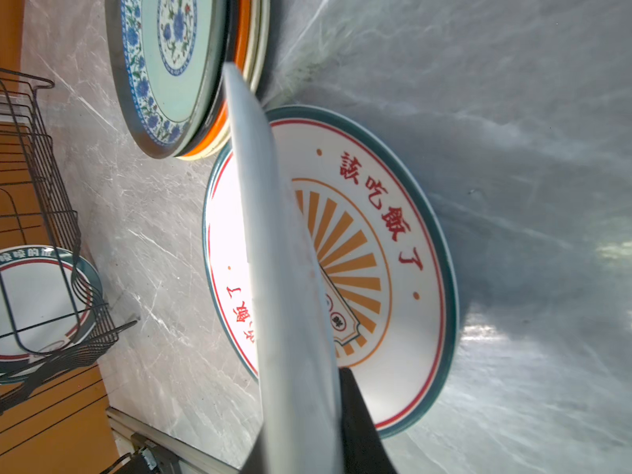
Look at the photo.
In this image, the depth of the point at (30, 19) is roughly 0.449 m.
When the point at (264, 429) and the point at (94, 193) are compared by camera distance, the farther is the point at (94, 193).
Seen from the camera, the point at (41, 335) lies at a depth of 0.417 m.
